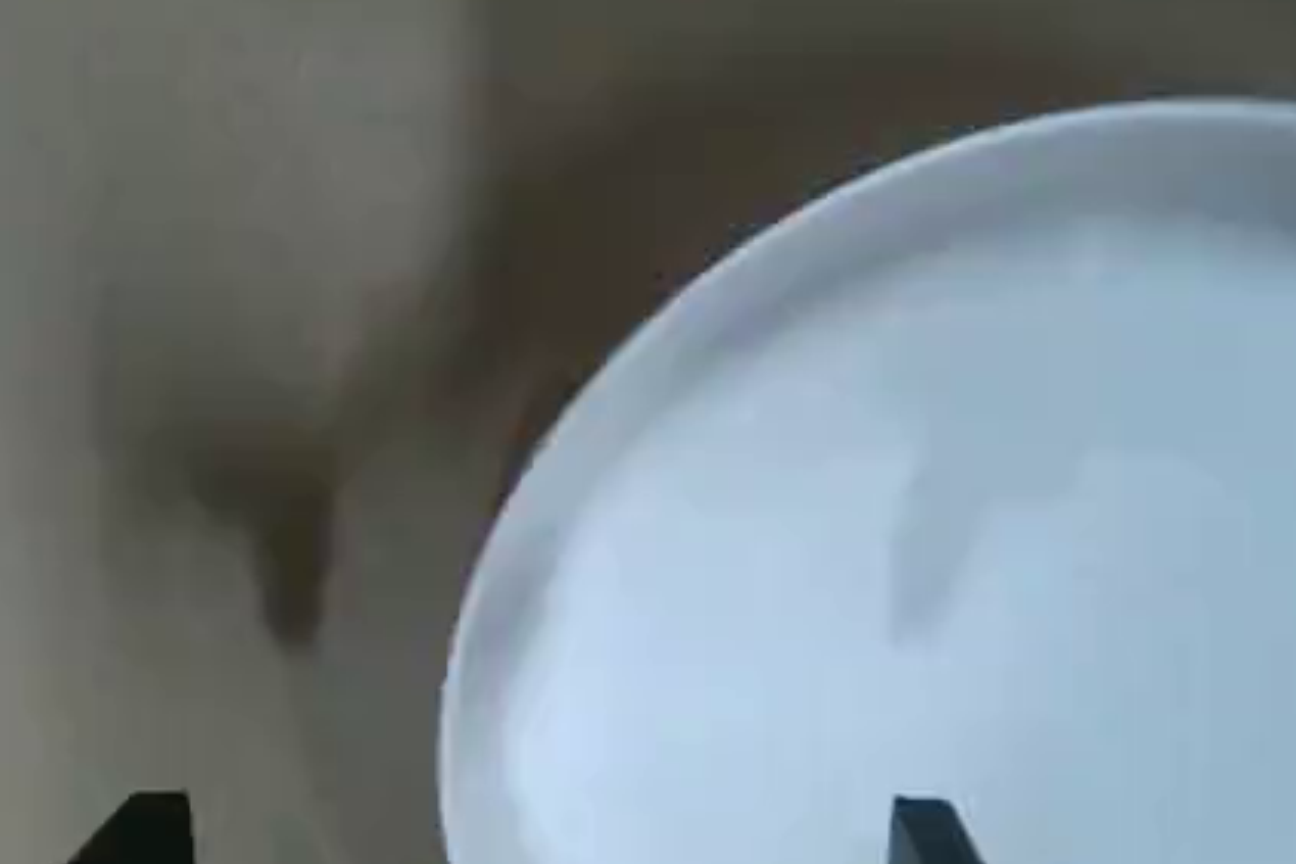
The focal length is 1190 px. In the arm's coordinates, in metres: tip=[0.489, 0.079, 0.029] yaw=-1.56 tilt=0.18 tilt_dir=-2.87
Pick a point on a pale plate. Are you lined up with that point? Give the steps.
Pale plate: pixel (1107, 482)
Where the gripper would land: (552, 725)
Offset right in the picture ≈ 0.082 m
Offset up in the picture ≈ 0.035 m
Picture right, in the arm's axes = (cos(yaw), sin(yaw)) = (cos(-1.56), sin(-1.56)) = (0.011, -1.000)
Picture up, in the arm's axes = (-sin(yaw), cos(yaw)) = (1.000, 0.011)
Move = offset right · picture right + offset up · picture up = 0.082 · (0.011, -1.000) + 0.035 · (1.000, 0.011) = (0.036, -0.082) m
Target = tip + move = (0.489, 0.079) + (0.036, -0.082) = (0.525, -0.003) m
Distance to move = √(0.036² + (-0.082)²) = 0.090 m
Lined up (within 0.02 m)? 0.090 ≥ 0.02, so no
